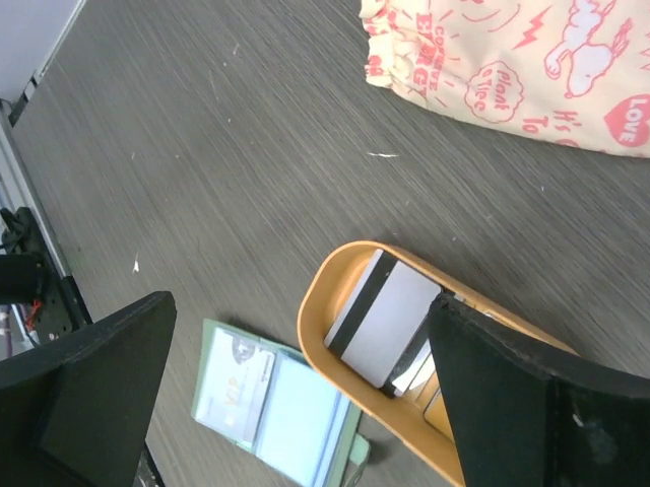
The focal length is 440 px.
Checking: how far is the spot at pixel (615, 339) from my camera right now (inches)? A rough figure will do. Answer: 10
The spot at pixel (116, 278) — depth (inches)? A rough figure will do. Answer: 19
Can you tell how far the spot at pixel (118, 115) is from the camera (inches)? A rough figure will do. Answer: 19
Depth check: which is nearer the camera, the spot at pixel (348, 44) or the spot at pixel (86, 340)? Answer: spot at pixel (86, 340)
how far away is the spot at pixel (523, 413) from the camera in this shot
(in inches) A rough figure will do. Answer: 3
